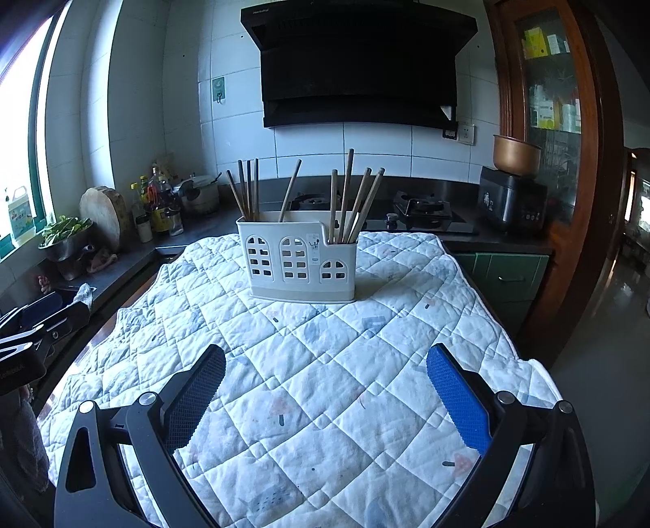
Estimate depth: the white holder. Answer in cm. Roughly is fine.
40
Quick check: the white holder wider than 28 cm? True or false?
False.
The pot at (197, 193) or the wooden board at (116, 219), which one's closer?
wooden board
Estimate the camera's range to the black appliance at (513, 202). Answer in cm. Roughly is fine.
70
